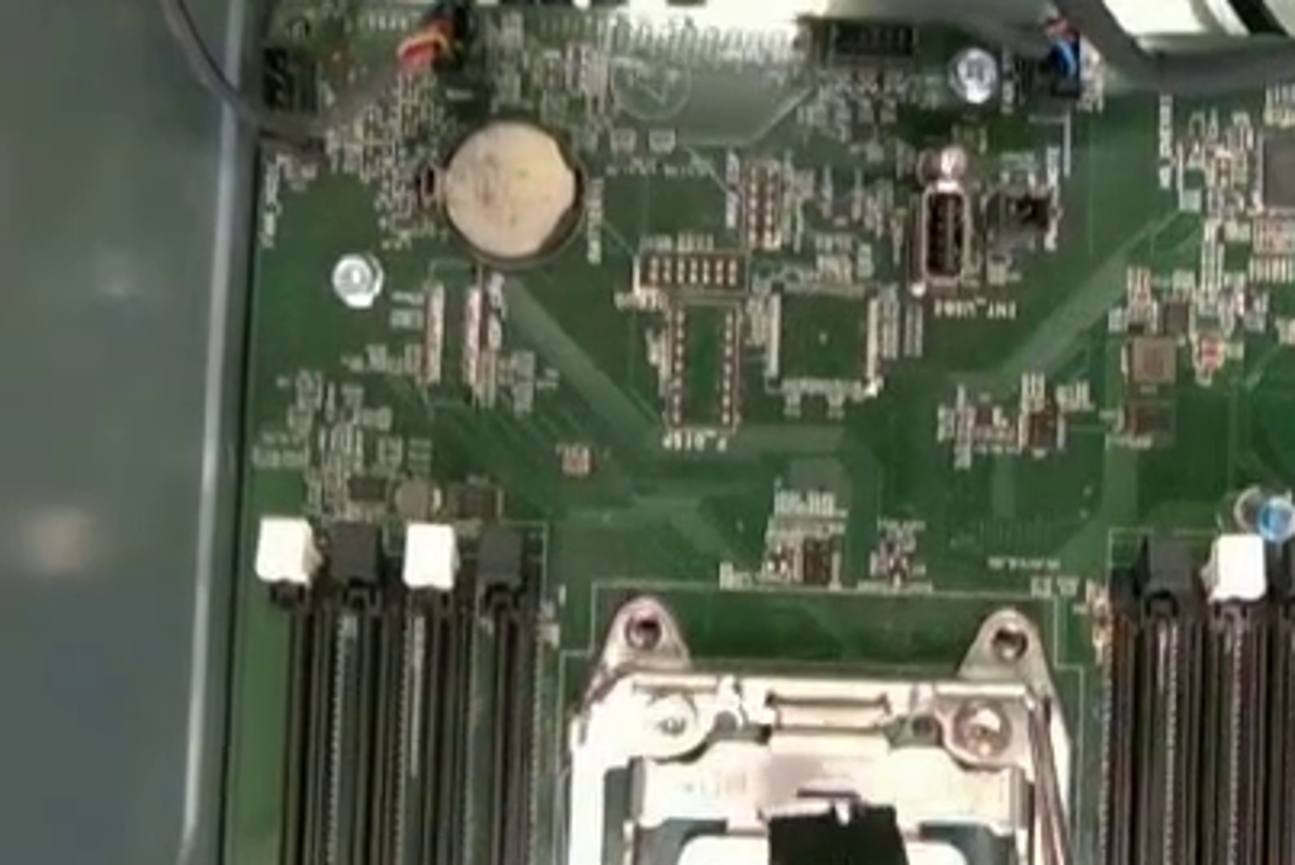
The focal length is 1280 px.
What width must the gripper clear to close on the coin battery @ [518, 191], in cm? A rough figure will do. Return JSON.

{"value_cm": 2}

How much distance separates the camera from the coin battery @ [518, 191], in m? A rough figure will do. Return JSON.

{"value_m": 0.19}

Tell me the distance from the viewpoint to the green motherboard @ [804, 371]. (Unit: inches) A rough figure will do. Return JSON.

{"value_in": 8}

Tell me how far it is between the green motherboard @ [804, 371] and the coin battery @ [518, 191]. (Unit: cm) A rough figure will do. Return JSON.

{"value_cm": 5}

